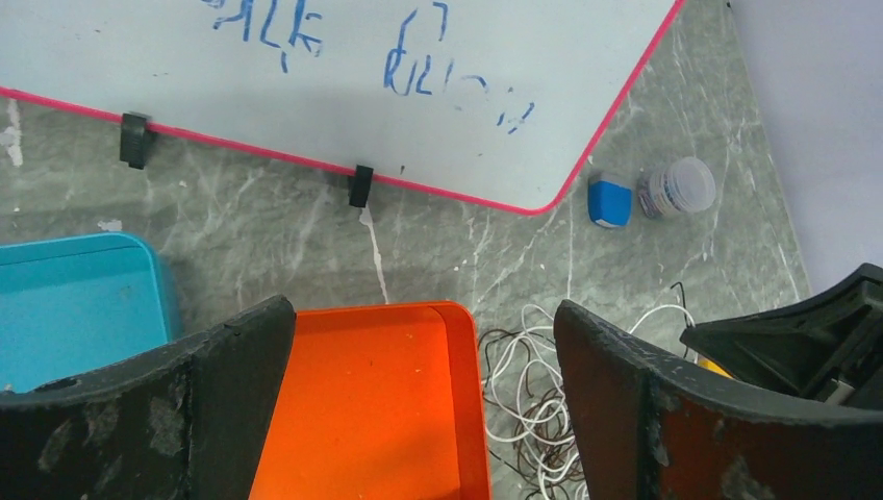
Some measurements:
(1) Which direction in the picture, left or right, would the small blue block located at x=608, y=192 travel if it were pushed directly toward the gripper?
Solution: left
(2) Which direction, left or right, do you sweep the small blue block located at x=608, y=192 to get it farther from the gripper, as the camera sees it?
Solution: right
